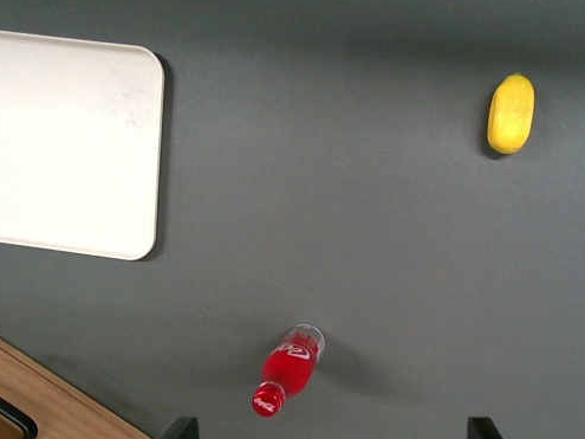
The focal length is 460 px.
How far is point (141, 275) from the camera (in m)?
0.616
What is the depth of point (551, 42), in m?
0.541
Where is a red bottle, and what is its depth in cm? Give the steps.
Pixel: (288, 365)
Edges: (266, 360), (307, 381)
Size in pixels = √((307 - 266)² + (381 - 360)²) = 46 px
True size ≈ 5.0 cm
Distance from the camera = focal length · true size / size in pixels = 460 · 5.0 / 46 = 50.0 cm
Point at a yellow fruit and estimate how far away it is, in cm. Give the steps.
Pixel: (512, 107)
Edges: (505, 153), (517, 74)
Size in pixels = √((517 - 505)² + (153 - 74)²) = 80 px
True size ≈ 9.0 cm
Distance from the camera = focal length · true size / size in pixels = 460 · 9.0 / 80 = 51.8 cm
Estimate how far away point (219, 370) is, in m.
0.631
